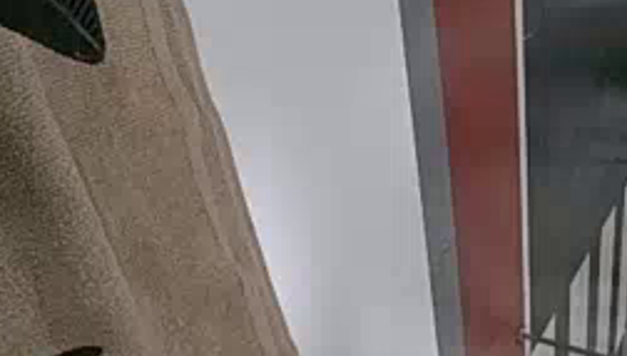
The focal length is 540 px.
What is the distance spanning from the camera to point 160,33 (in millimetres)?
262

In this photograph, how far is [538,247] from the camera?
3.508 meters

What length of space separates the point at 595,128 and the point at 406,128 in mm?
4437

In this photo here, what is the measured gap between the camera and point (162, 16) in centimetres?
26.2

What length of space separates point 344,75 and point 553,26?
330.6 cm

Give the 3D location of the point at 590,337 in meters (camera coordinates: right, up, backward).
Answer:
(2.642, -1.518, -4.994)

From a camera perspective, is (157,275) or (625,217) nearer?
(157,275)

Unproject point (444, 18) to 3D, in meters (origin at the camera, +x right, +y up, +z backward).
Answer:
(0.529, 0.642, -2.201)

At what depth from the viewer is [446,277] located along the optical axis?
251.0cm

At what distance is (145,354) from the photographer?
0.260m

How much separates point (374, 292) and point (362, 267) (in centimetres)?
3.3

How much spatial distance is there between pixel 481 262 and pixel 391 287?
2.485m

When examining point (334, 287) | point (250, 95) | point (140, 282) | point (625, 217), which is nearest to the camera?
point (140, 282)

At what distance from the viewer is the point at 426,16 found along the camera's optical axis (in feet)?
6.861

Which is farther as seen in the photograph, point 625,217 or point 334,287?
point 625,217

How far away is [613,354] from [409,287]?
6.649 metres

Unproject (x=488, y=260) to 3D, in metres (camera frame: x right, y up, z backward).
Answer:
(0.952, -0.447, -2.888)

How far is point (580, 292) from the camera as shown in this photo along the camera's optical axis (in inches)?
178.48

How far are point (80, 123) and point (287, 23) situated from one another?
162 millimetres

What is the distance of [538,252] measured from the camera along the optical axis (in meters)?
3.521

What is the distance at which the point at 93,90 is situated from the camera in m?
0.240

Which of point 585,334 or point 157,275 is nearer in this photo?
point 157,275

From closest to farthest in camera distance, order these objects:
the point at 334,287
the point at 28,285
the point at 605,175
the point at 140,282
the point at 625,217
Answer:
the point at 28,285 < the point at 140,282 < the point at 334,287 < the point at 605,175 < the point at 625,217
